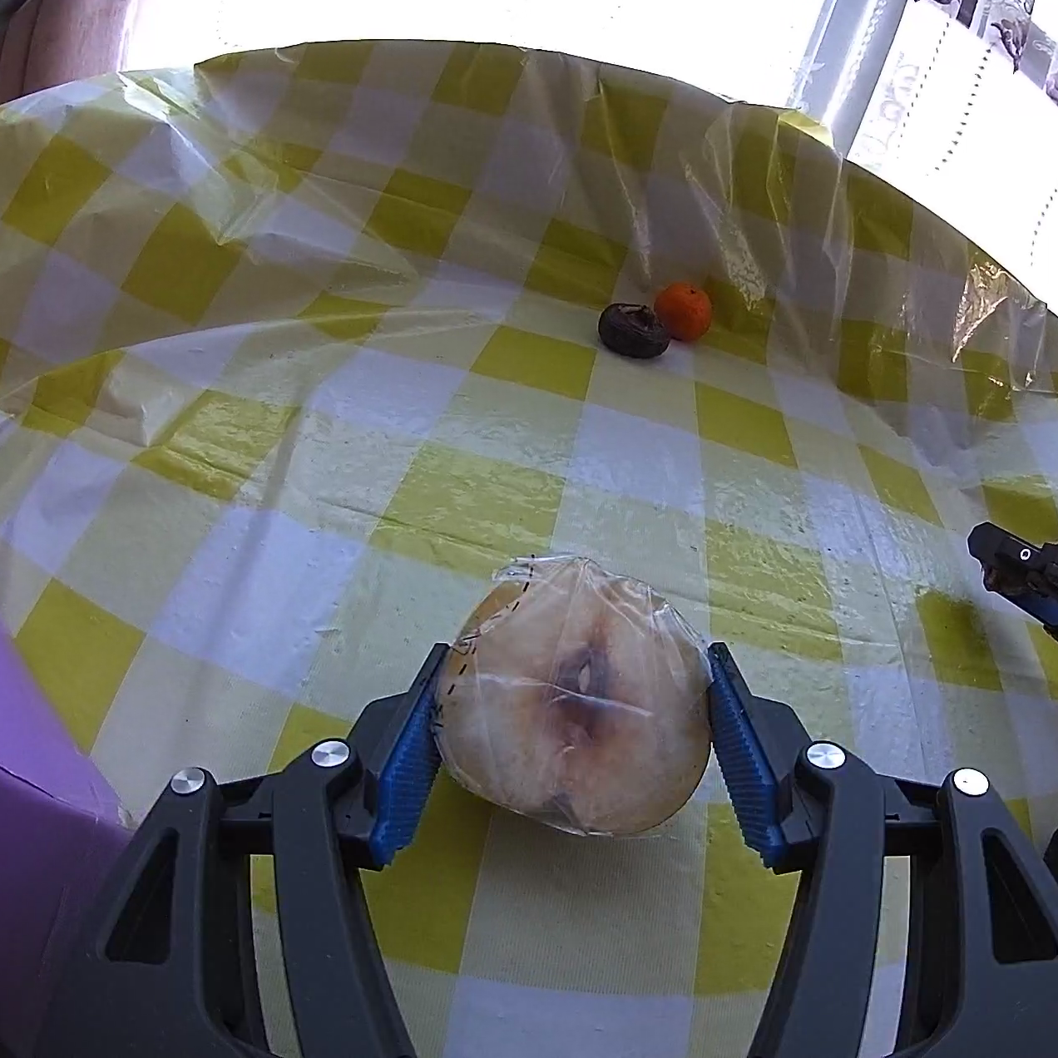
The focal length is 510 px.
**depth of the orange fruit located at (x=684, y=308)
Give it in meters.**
0.297

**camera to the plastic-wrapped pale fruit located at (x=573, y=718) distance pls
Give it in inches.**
4.0

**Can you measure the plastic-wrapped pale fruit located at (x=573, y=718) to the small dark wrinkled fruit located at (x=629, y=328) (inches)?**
9.0

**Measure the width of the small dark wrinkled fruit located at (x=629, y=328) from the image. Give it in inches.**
1.6

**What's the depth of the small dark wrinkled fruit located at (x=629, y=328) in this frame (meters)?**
0.270

